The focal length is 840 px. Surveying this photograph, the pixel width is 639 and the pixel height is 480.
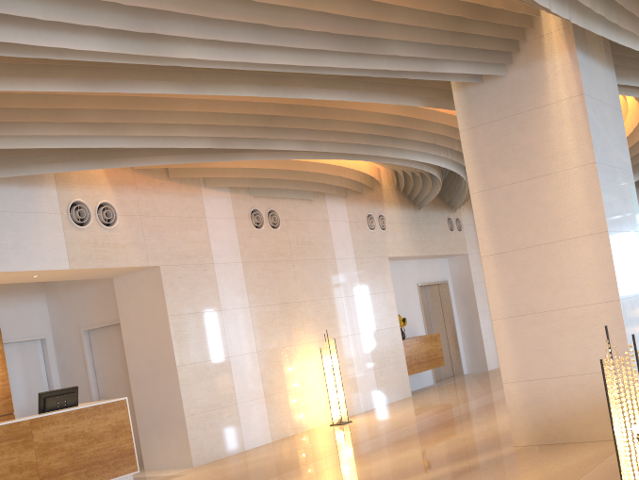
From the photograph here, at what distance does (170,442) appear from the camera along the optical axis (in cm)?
1064

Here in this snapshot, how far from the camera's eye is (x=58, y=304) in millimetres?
12160

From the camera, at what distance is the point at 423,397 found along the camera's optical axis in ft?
47.5

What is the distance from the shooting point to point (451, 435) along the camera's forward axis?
9416mm

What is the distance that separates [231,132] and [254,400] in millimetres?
4328

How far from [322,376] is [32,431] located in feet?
17.4

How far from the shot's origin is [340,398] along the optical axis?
12.5 m

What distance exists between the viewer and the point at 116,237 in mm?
10225

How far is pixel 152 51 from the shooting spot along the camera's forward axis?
600 centimetres

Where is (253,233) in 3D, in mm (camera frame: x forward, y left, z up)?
(12367, 974, 89)

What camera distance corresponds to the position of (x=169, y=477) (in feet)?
32.5

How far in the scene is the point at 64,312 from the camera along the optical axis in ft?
39.7

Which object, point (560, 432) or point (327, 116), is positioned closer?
point (560, 432)

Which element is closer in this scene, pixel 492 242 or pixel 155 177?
pixel 492 242

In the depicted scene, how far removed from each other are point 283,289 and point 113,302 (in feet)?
8.41

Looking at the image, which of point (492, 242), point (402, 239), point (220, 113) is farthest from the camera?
point (402, 239)

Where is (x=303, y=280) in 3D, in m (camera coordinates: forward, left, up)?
(13.15, 0.24, -0.64)

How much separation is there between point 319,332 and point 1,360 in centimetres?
471

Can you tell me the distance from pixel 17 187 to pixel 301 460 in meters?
4.36

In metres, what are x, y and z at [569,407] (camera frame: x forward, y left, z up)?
(7.63, -2.33, -1.56)

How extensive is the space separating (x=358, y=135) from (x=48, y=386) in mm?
5885

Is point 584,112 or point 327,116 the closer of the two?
point 584,112

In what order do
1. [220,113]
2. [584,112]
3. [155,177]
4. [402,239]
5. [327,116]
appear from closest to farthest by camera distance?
[584,112] → [220,113] → [327,116] → [155,177] → [402,239]
